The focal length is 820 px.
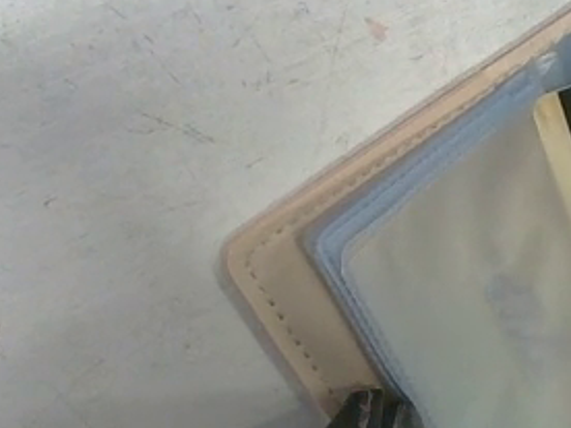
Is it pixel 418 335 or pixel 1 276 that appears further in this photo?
pixel 418 335

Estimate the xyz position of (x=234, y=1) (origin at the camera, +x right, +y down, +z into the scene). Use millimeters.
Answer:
(-7, -32, 133)

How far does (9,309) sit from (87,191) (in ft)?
0.07

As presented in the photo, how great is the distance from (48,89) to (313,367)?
0.203 ft

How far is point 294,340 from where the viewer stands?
143 mm

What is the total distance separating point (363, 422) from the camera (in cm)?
12.3

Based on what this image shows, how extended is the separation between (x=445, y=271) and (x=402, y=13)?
0.05 meters

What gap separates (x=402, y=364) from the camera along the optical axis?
0.491ft

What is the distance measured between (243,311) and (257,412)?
19mm

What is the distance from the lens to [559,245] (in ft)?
0.51

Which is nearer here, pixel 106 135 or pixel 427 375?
pixel 106 135

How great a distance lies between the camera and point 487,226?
15.2cm

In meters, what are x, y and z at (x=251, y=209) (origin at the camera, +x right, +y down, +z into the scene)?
(-0.005, 0.000, 0.138)

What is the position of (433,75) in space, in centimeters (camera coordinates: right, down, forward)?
(2.6, -2.4, 14.6)

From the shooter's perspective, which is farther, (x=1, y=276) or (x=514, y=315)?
(x=514, y=315)

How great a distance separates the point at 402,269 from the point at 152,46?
5.7cm

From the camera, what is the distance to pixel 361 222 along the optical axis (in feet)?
0.47

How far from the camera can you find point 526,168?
0.15m

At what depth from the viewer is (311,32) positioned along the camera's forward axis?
13.7 cm

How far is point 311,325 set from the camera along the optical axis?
0.14 m
